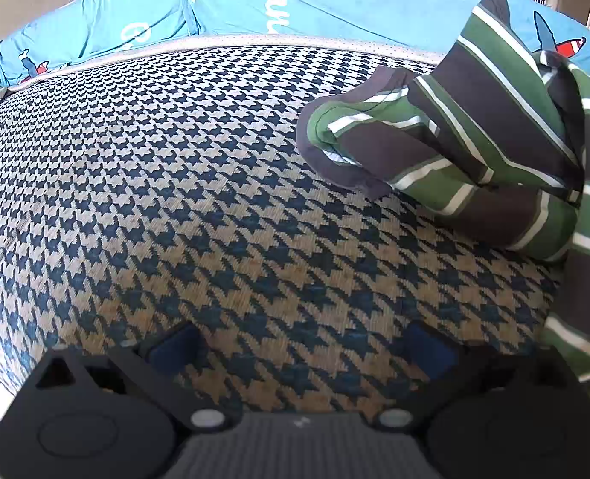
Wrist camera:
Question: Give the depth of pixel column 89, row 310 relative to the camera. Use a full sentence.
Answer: In this image, the depth of pixel column 89, row 310 is roughly 15.5 cm.

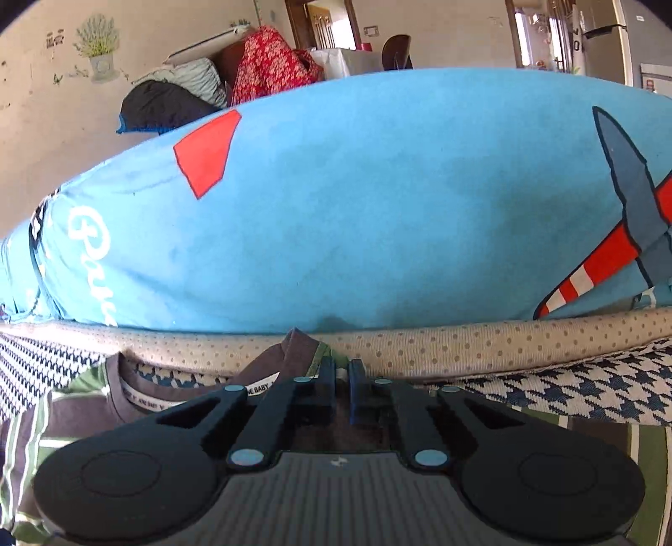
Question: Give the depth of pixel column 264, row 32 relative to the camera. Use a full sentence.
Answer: In this image, the depth of pixel column 264, row 32 is roughly 82.3 cm.

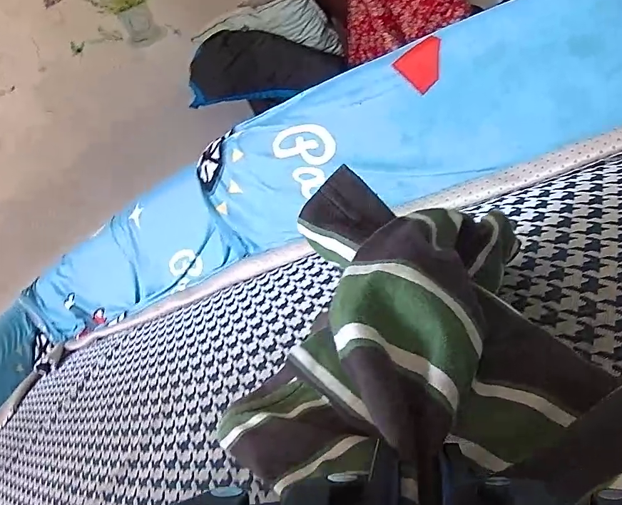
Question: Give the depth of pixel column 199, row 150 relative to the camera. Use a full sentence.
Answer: In this image, the depth of pixel column 199, row 150 is roughly 192.8 cm.

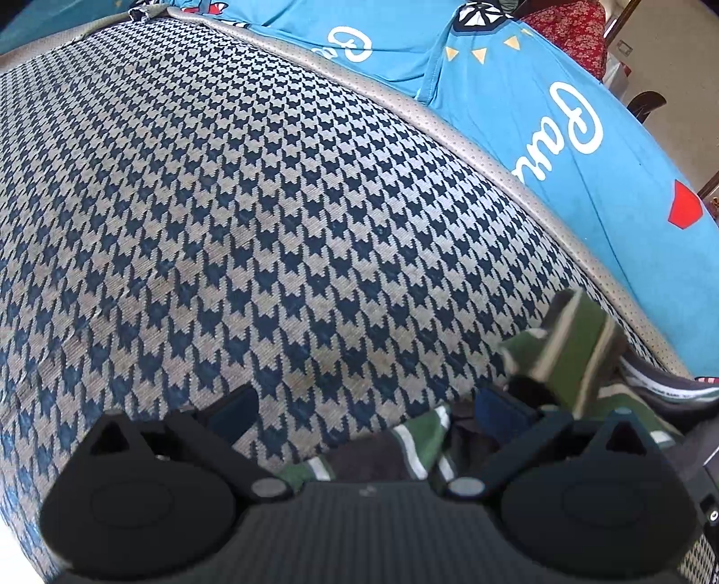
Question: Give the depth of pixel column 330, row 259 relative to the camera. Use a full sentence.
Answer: In this image, the depth of pixel column 330, row 259 is roughly 22.0 cm.

